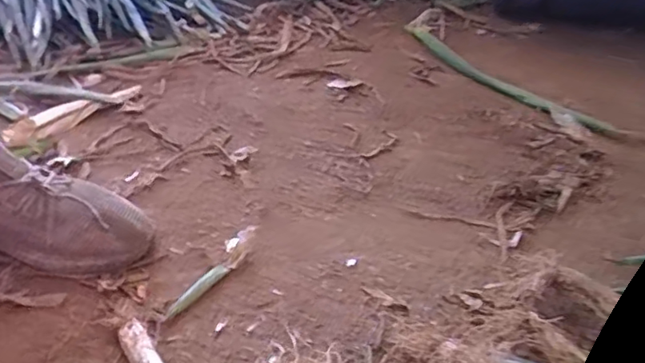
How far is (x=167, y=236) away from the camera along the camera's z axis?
0.589 m

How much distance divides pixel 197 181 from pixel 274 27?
0.484 m

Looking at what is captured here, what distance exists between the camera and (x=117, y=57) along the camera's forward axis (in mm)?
902

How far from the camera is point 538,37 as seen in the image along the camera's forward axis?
3.402ft

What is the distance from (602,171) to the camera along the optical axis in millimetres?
695

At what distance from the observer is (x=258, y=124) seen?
0.773m

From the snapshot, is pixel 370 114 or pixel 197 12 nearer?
pixel 370 114

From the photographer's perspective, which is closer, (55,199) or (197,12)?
(55,199)

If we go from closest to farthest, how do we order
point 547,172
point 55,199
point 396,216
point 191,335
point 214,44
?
point 191,335
point 55,199
point 396,216
point 547,172
point 214,44

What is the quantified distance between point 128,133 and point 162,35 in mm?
307

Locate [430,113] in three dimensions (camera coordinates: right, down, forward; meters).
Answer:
(0.148, -0.093, 0.804)

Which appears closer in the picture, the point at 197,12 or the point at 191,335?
the point at 191,335

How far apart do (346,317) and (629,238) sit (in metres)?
0.317

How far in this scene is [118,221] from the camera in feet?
1.810

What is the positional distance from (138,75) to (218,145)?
9.42 inches

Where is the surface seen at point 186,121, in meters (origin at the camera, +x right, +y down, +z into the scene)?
(-0.181, -0.079, 0.780)

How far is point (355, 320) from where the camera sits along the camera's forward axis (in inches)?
20.15

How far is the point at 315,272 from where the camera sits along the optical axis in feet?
1.831

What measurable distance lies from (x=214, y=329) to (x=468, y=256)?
0.842ft

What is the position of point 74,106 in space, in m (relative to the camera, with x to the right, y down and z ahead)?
(-0.335, -0.101, 0.792)

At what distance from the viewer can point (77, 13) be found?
37.31 inches

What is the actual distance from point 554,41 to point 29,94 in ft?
2.797

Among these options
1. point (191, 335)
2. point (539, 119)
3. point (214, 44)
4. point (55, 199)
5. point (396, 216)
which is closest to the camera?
point (191, 335)
